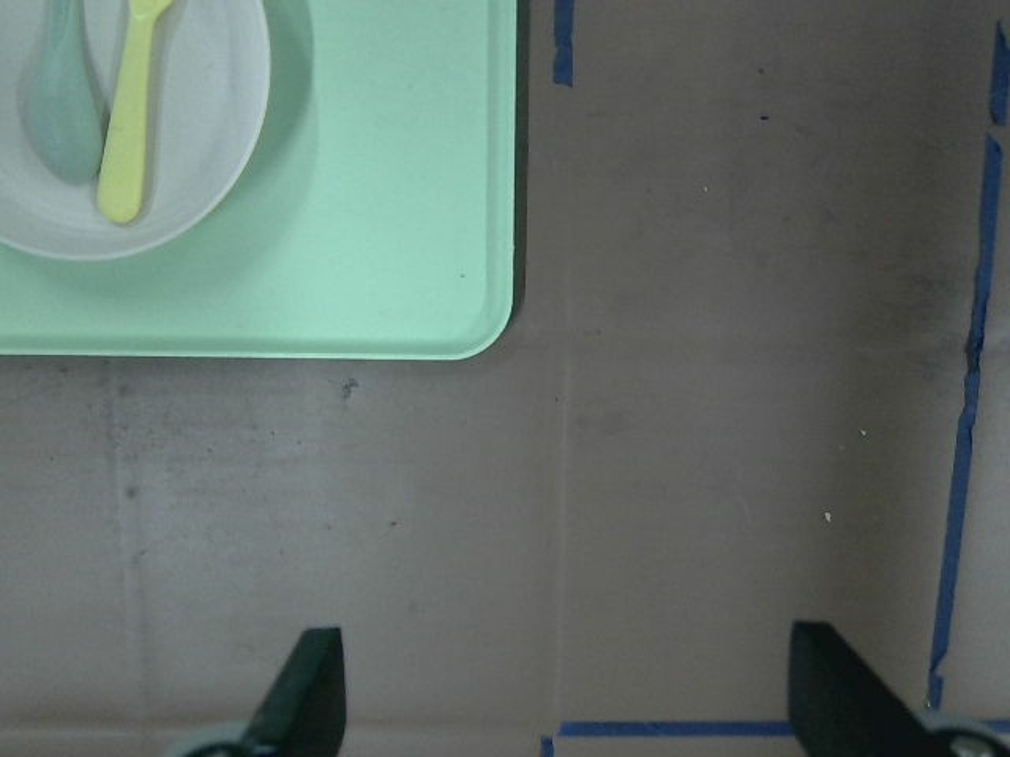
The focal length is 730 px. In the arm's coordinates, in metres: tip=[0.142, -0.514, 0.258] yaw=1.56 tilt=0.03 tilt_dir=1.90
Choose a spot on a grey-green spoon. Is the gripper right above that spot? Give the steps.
Grey-green spoon: at (65, 111)
Where the gripper would land: (522, 442)
Offset right in the image ≈ -0.224 m
Offset up in the image ≈ 0.178 m
Image right, in the arm's axes = (cos(yaw), sin(yaw)) = (cos(1.56), sin(1.56)) = (0.011, 1.000)
Image up, in the arm's axes = (-sin(yaw), cos(yaw)) = (-1.000, 0.011)
Move = offset right × image right + offset up × image up = -0.224 × (0.011, 1.000) + 0.178 × (-1.000, 0.011) = (-0.180, -0.222) m
New position = tip + move = (0.142, -0.514) + (-0.180, -0.222) = (-0.038, -0.736) m
Length of the move = √((-0.180)² + (-0.222)²) = 0.286 m
Lined up (within 0.02 m)? 0.286 ≥ 0.02, so no
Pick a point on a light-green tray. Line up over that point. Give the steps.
Light-green tray: at (363, 237)
Where the gripper would land: (522, 442)
Offset right in the image ≈ -0.081 m
Offset up in the image ≈ 0.114 m
Image right, in the arm's axes = (cos(yaw), sin(yaw)) = (cos(1.56), sin(1.56)) = (0.011, 1.000)
Image up, in the arm's axes = (-sin(yaw), cos(yaw)) = (-1.000, 0.011)
Move = offset right × image right + offset up × image up = -0.081 × (0.011, 1.000) + 0.114 × (-1.000, 0.011) = (-0.115, -0.080) m
New position = tip + move = (0.142, -0.514) + (-0.115, -0.080) = (0.027, -0.594) m
Length of the move = √((-0.115)² + (-0.080)²) = 0.140 m
Lined up already (within 0.02 m)? 0.140 ≥ 0.02, so no
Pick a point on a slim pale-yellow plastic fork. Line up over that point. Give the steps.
Slim pale-yellow plastic fork: at (123, 161)
Where the gripper would land: (522, 442)
Offset right in the image ≈ -0.199 m
Offset up in the image ≈ 0.154 m
Image right, in the arm's axes = (cos(yaw), sin(yaw)) = (cos(1.56), sin(1.56)) = (0.011, 1.000)
Image up, in the arm's axes = (-sin(yaw), cos(yaw)) = (-1.000, 0.011)
Move = offset right × image right + offset up × image up = -0.199 × (0.011, 1.000) + 0.154 × (-1.000, 0.011) = (-0.156, -0.197) m
New position = tip + move = (0.142, -0.514) + (-0.156, -0.197) = (-0.014, -0.711) m
Length of the move = √((-0.156)² + (-0.197)²) = 0.251 m
Lined up already (within 0.02 m)? 0.251 ≥ 0.02, so no
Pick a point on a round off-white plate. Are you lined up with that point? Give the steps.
Round off-white plate: at (212, 51)
Where the gripper would land: (522, 442)
Offset right in the image ≈ -0.153 m
Offset up in the image ≈ 0.208 m
Image right, in the arm's axes = (cos(yaw), sin(yaw)) = (cos(1.56), sin(1.56)) = (0.011, 1.000)
Image up, in the arm's axes = (-sin(yaw), cos(yaw)) = (-1.000, 0.011)
Move = offset right × image right + offset up × image up = -0.153 × (0.011, 1.000) + 0.208 × (-1.000, 0.011) = (-0.210, -0.151) m
New position = tip + move = (0.142, -0.514) + (-0.210, -0.151) = (-0.068, -0.665) m
Length of the move = √((-0.210)² + (-0.151)²) = 0.259 m
Lined up (within 0.02 m)? 0.259 ≥ 0.02, so no
